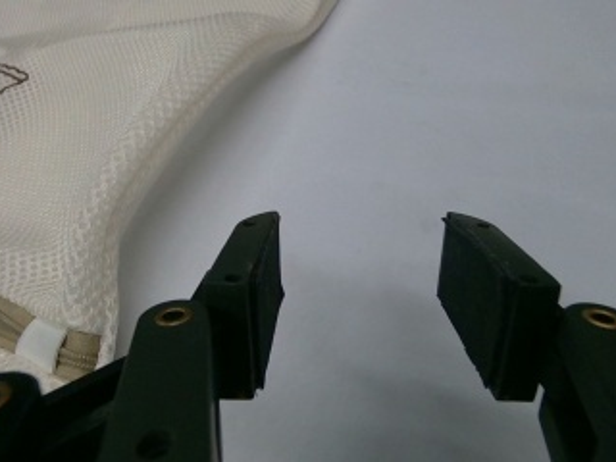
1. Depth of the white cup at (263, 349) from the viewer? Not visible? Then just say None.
None
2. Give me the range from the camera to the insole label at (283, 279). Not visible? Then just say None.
None
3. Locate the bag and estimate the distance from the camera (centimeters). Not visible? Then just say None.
(24, 164), 24.3cm
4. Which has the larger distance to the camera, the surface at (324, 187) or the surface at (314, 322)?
The surface at (324, 187)
